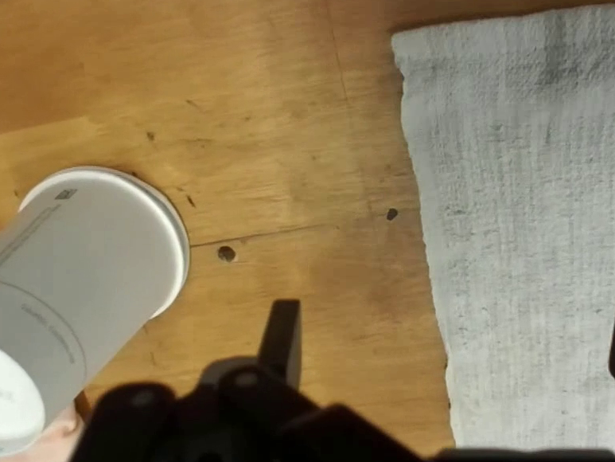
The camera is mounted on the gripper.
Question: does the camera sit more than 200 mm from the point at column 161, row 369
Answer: Yes.

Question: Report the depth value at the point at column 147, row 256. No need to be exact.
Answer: Roughly 291 mm.

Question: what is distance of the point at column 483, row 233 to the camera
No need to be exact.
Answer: Roughly 288 mm.

